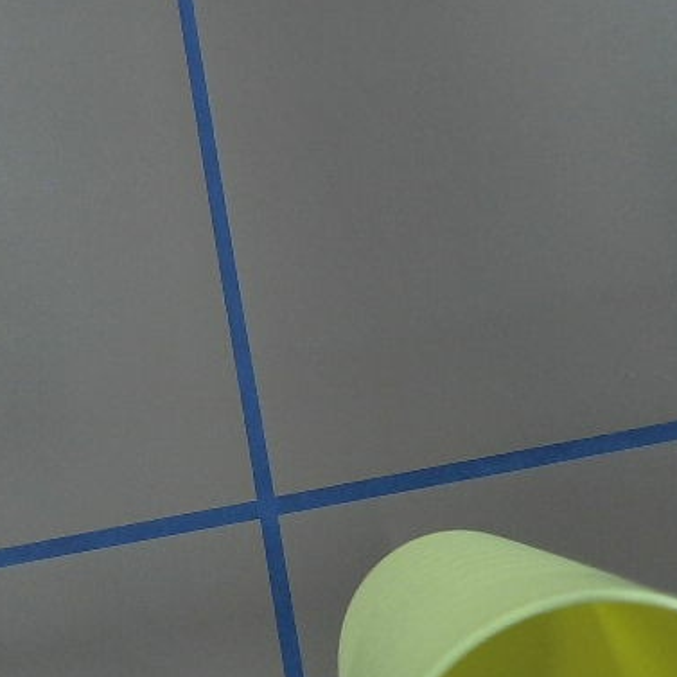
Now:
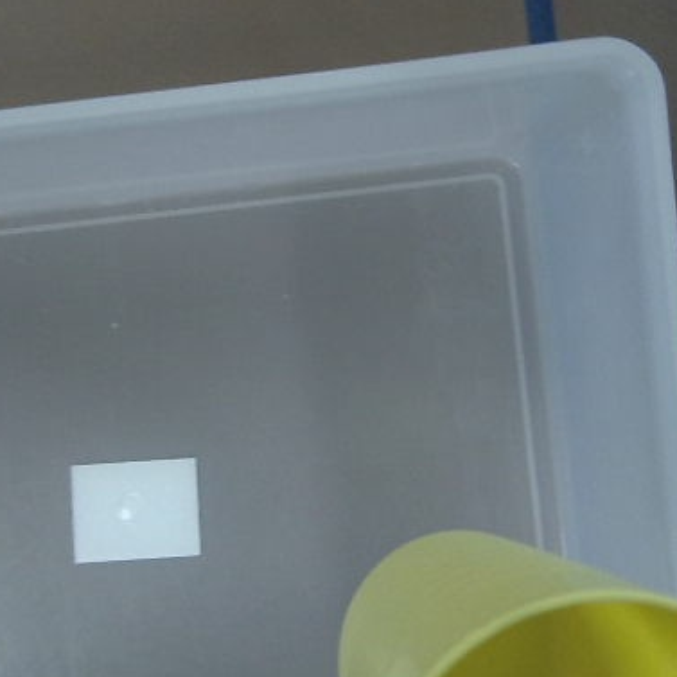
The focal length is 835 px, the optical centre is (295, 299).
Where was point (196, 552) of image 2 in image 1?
out of view
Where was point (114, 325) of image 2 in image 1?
out of view
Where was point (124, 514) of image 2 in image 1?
out of view
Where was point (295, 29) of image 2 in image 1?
[125, 633]
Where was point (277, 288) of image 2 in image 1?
out of view
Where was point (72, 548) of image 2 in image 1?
out of view
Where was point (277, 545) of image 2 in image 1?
out of view
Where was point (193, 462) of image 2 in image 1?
out of view
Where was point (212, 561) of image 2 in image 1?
out of view
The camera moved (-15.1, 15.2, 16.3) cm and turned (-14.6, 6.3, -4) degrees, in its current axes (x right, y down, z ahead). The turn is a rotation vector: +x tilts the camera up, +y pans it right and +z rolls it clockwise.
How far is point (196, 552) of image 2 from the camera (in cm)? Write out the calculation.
Same point in image 1: out of view, so can't triangulate
Depth: about 29.9 cm
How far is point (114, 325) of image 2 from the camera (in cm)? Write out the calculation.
Same point in image 1: out of view, so can't triangulate
Depth: about 30.1 cm
